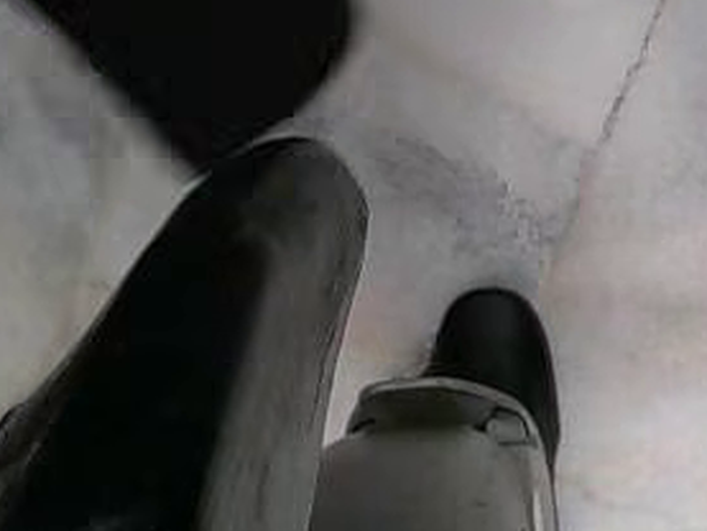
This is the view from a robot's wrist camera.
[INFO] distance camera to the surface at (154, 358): 2.6 inches
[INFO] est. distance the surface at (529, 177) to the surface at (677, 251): 3.8 inches
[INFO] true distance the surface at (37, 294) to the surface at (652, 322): 14.8 inches
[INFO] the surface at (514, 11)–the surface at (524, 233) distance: 5.2 inches
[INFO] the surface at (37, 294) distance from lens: 26.3 inches
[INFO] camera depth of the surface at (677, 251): 23.3 inches
